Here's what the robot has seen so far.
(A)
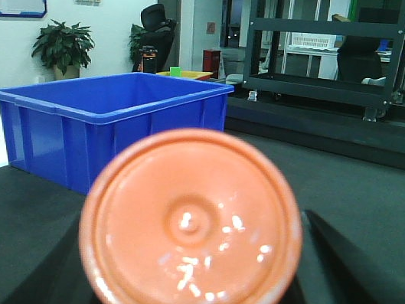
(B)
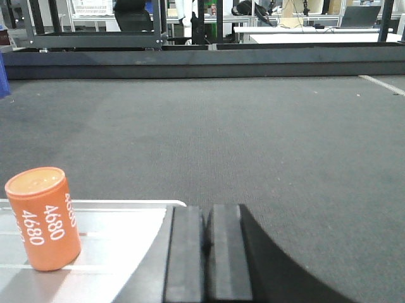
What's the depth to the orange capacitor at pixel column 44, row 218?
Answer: 25.9 cm
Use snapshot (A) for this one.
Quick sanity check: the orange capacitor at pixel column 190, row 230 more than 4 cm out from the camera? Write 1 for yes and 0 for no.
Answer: 1
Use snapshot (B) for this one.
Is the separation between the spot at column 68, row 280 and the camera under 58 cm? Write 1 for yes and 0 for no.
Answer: 1
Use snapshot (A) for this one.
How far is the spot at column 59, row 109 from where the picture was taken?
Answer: 66.6 cm
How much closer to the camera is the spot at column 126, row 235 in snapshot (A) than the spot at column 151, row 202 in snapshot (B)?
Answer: 26.9 cm
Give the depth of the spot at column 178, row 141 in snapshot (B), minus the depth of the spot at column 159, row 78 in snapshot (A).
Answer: -52.7 cm
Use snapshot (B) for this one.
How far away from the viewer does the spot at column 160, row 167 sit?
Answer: 45.0 cm
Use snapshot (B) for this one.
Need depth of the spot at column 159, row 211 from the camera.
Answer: 35.6 cm
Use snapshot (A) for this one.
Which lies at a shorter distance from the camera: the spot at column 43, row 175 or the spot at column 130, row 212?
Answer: the spot at column 130, row 212
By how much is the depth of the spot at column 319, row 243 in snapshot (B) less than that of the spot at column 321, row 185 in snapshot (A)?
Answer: 54.7 cm
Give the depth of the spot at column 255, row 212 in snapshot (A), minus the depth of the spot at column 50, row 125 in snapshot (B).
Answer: -51.4 cm
